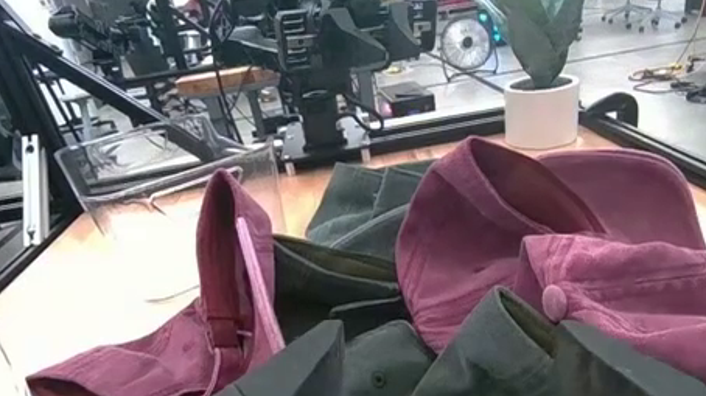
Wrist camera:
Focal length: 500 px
Based on the wrist camera, what up or down move of the end effector aligns it with the maroon hat near (126, 385)?
Around 120 millimetres down, I think.
How far do I shift left or right to line up with the maroon hat near (126, 385)?
Best guess: 178 millimetres to the left.
Is the maroon hat near (126, 385) still farther away than 200 millimetres along the line the tool tip is pointing?
nope
